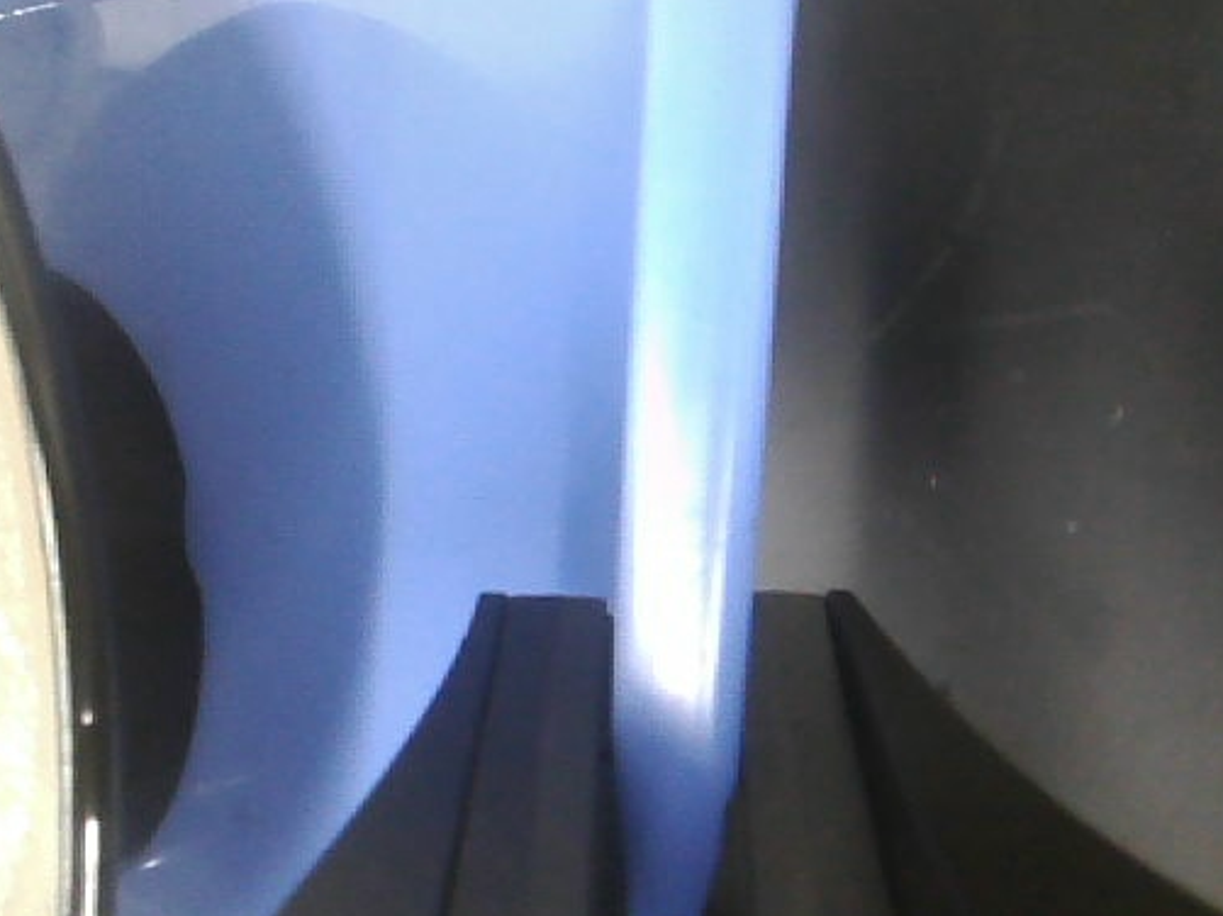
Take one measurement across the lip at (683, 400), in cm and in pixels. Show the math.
Physical size ≈ 1.0 cm
Edge pixels: (628, 398), (767, 404)
Size in pixels = √((767 - 628)² + (404 - 398)²) = 139 px
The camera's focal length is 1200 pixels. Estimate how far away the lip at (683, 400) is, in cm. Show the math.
Depth = focal length · physical size / size in pixels = 1200 · 1.0 / 139 = 8.6 cm
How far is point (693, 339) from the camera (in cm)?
8.9
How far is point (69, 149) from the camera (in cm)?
20.3
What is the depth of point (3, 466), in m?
0.16
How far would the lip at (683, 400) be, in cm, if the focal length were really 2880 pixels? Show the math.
Depth = focal length · physical size / size in pixels = 2880 · 1.0 / 139 = 20.7 cm
